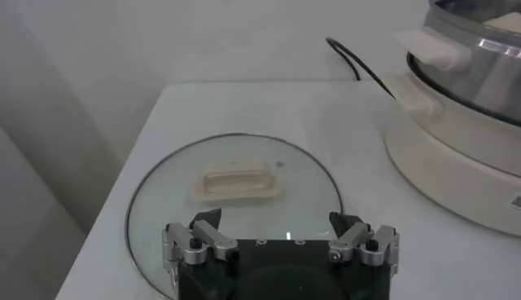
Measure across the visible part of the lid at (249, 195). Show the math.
Real span ≈ 27.1 cm
Edges: (126, 240), (324, 168)
Span in the image = sqrt((324 - 126)^2 + (240 - 168)^2) = 211 px
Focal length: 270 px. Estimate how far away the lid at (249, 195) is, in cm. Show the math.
Distance from the camera = focal length * real span / span in the image = 270 * 27.1 / 211 = 34.7 cm
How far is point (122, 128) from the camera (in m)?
0.626
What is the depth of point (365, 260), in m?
0.145
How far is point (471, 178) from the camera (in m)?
0.303
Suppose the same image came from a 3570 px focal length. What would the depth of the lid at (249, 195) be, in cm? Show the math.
Distance from the camera = focal length * real span / span in the image = 3570 * 27.1 / 211 = 458.5 cm
